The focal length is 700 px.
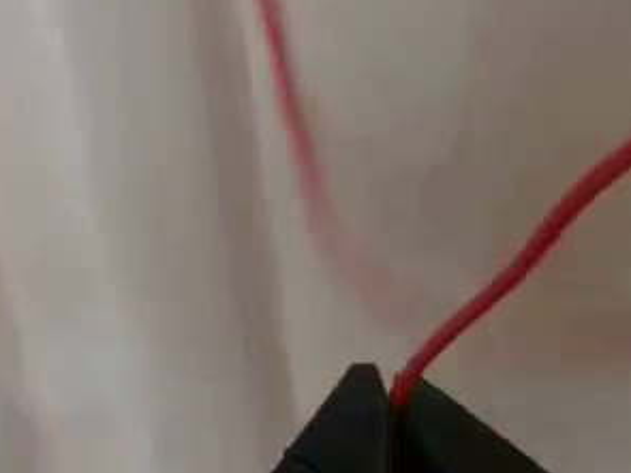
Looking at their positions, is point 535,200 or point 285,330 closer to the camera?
point 535,200

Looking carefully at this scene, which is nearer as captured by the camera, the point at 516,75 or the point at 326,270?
the point at 516,75

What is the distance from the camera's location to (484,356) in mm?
131

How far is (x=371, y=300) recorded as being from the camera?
0.454 feet

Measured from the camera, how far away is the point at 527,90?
0.382 feet

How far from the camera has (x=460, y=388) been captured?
13.4 cm

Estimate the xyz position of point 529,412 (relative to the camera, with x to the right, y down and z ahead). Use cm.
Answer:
(4.1, 3.4, 13.0)

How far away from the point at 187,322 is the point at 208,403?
0.81 inches

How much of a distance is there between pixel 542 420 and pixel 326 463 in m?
0.072

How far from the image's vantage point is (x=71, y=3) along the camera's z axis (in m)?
0.151

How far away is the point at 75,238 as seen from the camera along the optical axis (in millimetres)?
167

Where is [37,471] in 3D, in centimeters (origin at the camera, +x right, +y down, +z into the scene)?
(-8.0, 6.8, 19.7)

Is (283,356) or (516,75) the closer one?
(516,75)

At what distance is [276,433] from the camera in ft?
0.514

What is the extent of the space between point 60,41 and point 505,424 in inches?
4.87

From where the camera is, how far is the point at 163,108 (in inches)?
5.81

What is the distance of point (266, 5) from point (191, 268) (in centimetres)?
5.8

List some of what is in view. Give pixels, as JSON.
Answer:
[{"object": "red cord", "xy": [411, 373]}]
